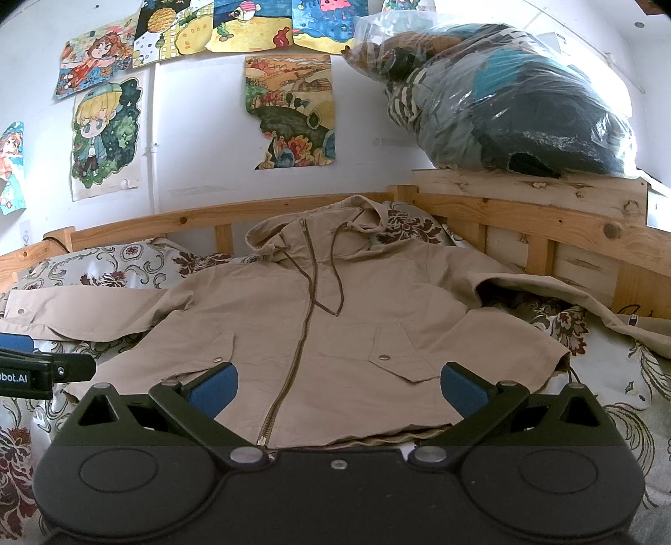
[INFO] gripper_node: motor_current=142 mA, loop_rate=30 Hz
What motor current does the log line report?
142 mA
Verify: the surface at (349, 195) has smaller depth from the camera than the wooden bed rail at (524, 218). Return a boolean.
false
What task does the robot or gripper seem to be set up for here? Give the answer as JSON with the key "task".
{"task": "handling or folding clothing laid out on a bed"}
Which of the beige hooded jacket at (319, 336) or the surface at (102, 119) is the shorter distance from the camera?
The beige hooded jacket at (319, 336) is in front.
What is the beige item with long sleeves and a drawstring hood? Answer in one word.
Jacket
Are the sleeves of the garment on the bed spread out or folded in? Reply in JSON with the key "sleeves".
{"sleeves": "spread out"}
